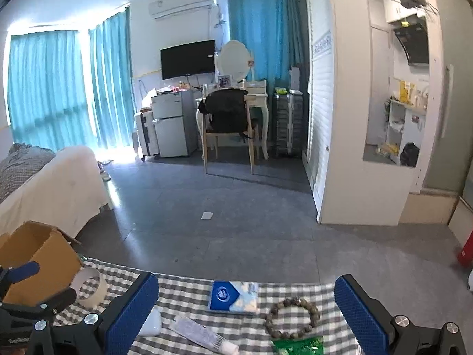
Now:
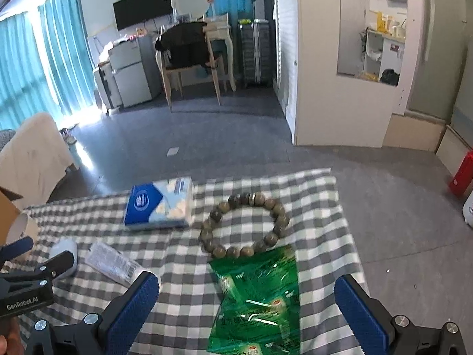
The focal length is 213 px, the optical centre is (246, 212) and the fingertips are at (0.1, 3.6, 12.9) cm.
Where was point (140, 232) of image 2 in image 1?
[219, 314]
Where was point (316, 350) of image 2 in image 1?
out of view
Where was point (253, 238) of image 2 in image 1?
[297, 327]
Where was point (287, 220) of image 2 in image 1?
[319, 316]
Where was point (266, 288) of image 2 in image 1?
out of view
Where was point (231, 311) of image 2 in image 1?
out of view
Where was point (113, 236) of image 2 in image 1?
[195, 313]
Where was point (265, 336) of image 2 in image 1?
out of view
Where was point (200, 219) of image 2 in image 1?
[264, 312]
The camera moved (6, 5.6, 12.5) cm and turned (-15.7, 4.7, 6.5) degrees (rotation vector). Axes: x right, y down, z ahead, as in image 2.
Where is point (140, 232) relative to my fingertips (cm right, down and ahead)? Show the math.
Same point in image 1: (219, 314)
Lens distortion: too large to triangulate
Depth by eye ≈ 21.1 cm
Right of the camera ≈ -11.6 cm
Down from the camera ≈ 2.1 cm
Offset = (right, down, depth) - fingertips = (-11.6, 2.1, 21.1) - (0.1, 3.6, 12.9) = (-11.7, -1.5, 8.2) cm
Is that point where the fingertips would close? no
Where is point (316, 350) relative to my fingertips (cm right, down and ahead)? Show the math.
Same point in image 1: out of view, so can't triangulate
Depth by eye ≈ 12.1 cm
Right of the camera ≈ 4.9 cm
Down from the camera ≈ 9.7 cm
Offset = (right, down, depth) - fingertips = (4.9, 9.7, 12.1) - (0.1, 3.6, 12.9) = (4.8, 6.1, -0.8) cm
Is that point where the fingertips would close? no
